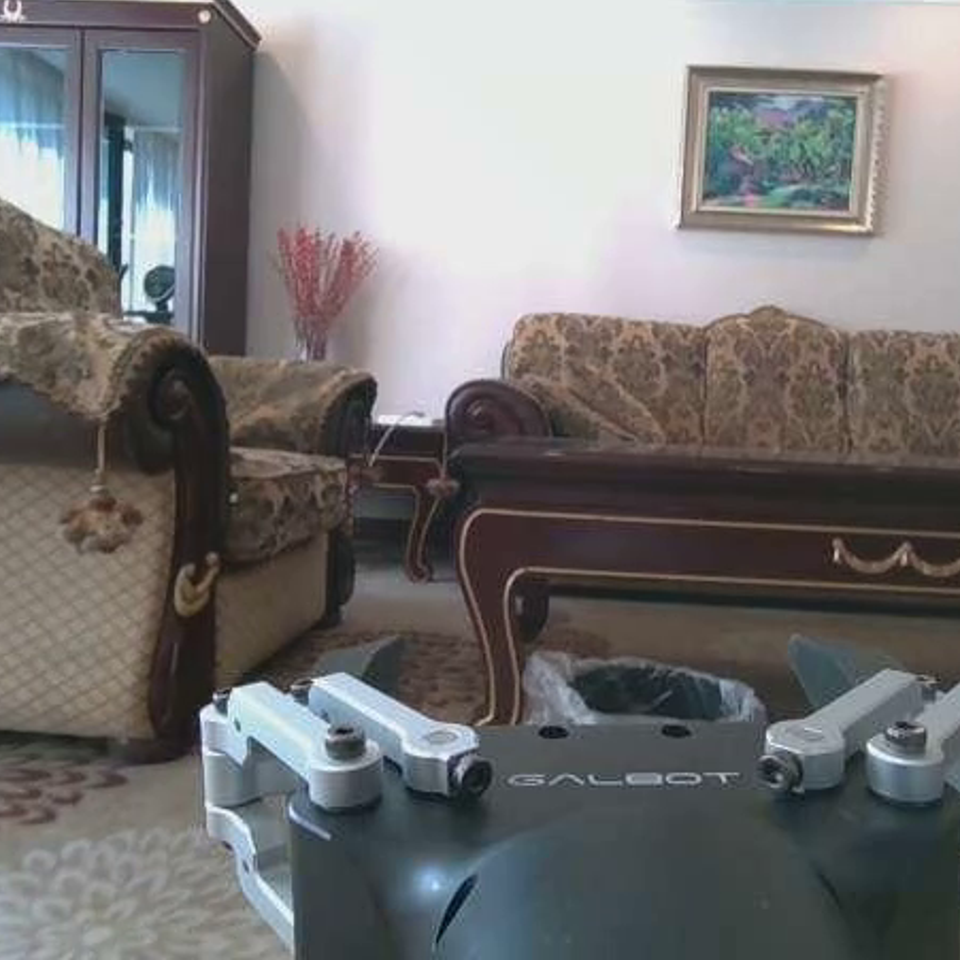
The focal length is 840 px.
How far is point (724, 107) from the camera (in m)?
3.340
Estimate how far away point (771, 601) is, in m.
2.606
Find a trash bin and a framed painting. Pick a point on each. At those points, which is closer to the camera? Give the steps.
Trash bin: pixel (571, 692), depth ≈ 88.7 cm
Framed painting: pixel (784, 141), depth ≈ 333.7 cm
Comparison: 88.7 < 333.7
Answer: trash bin
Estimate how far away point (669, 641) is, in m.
2.120
